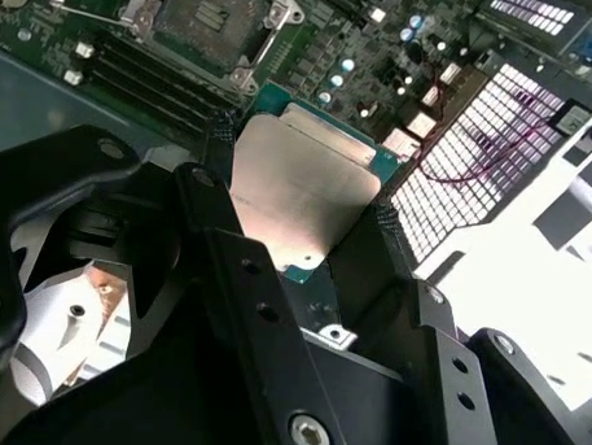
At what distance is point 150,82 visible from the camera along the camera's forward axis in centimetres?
34.2

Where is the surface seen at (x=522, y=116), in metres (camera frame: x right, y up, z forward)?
(0.118, 0.056, 0.278)

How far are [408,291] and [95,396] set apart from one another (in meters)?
0.078

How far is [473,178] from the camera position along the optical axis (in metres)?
0.284

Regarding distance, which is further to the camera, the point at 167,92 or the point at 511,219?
the point at 167,92

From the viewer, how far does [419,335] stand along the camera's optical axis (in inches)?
4.00

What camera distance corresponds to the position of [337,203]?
14.8cm

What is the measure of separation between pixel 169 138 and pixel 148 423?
1.069 feet

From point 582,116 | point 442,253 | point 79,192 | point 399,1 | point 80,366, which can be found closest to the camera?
point 79,192

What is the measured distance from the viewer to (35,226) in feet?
0.266

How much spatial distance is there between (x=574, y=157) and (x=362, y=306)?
146mm

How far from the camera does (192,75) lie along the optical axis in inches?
13.52

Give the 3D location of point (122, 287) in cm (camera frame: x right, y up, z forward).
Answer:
(-15.7, -5.9, 45.3)

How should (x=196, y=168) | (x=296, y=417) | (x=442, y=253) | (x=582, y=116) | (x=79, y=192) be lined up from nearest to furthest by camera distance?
(x=296, y=417), (x=79, y=192), (x=196, y=168), (x=582, y=116), (x=442, y=253)

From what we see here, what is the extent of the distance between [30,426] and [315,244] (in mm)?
108

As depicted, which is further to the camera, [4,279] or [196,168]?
[196,168]

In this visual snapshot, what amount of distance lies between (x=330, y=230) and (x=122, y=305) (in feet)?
1.232

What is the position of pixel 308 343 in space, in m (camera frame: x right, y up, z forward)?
(0.002, -0.020, 0.087)

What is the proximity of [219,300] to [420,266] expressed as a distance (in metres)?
0.210

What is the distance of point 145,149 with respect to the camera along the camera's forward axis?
0.360 metres

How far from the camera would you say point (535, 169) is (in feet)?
0.774

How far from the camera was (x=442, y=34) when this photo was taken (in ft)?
1.118
